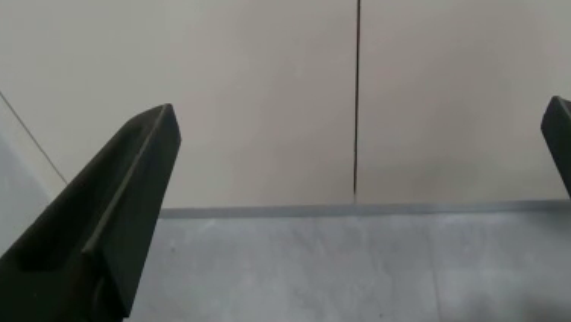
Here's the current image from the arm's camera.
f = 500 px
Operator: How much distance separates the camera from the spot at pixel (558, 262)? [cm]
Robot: It's roughly 69.2 centimetres from the lens.
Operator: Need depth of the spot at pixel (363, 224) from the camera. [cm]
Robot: The spot at pixel (363, 224) sits about 75.7 centimetres away.
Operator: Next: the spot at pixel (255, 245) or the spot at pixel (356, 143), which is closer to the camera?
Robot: The spot at pixel (356, 143).
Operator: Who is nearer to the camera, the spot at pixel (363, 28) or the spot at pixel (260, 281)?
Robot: The spot at pixel (363, 28), by the look of it.
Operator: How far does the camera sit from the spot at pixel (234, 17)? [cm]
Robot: Roughly 43.8 centimetres from the viewpoint.
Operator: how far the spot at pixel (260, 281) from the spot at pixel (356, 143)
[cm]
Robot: It's about 27.1 centimetres.
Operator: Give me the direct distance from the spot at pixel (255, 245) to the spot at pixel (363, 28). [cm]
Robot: About 41.3 centimetres.
